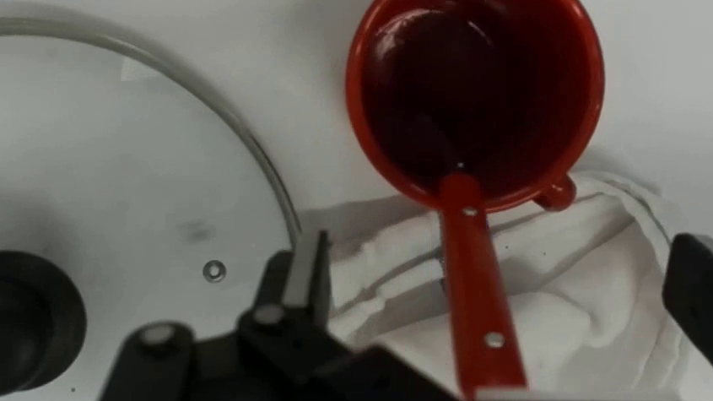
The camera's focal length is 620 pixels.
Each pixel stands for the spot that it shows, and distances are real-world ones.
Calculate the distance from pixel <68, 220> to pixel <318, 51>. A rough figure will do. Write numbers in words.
fourteen centimetres
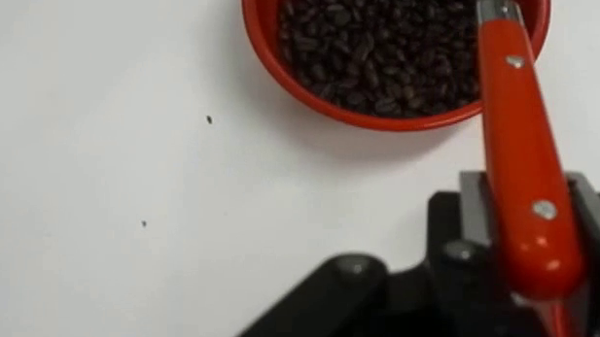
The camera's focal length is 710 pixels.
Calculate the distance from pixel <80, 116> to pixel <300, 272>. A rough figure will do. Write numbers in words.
sixteen centimetres
